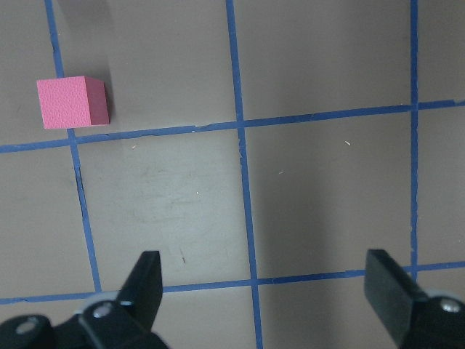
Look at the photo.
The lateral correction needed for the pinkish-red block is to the left.
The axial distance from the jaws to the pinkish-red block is 26.8 cm.
